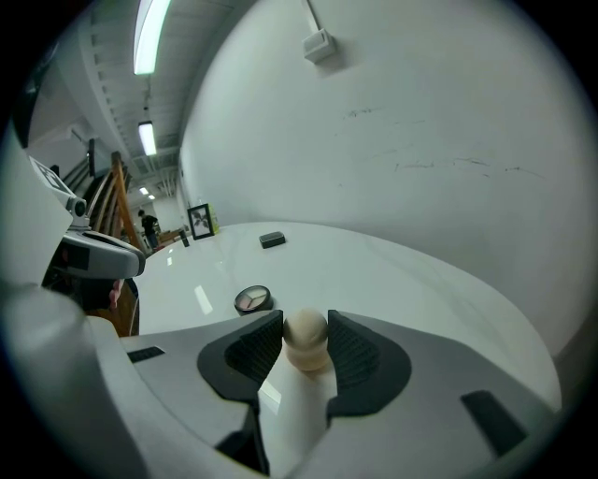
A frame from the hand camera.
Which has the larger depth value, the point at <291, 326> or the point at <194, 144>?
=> point at <194, 144>
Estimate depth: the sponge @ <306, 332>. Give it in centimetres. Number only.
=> 9.4
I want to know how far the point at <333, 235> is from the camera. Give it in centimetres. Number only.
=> 38.2
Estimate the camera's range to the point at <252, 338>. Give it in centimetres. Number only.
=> 6.6
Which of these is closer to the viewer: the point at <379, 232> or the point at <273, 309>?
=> point at <273, 309>
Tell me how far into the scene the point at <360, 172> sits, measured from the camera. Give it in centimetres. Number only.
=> 34.1
